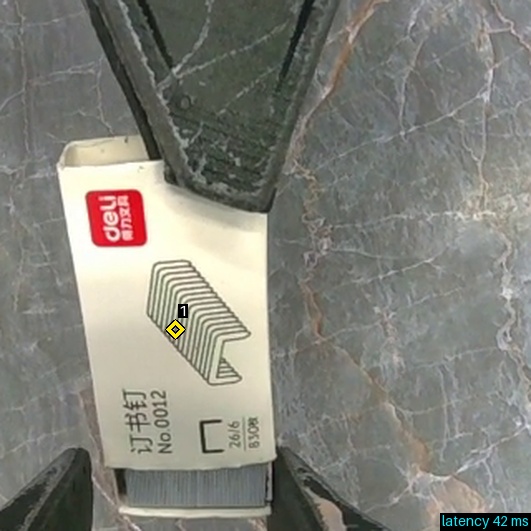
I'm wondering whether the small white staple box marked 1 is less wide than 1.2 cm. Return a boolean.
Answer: false
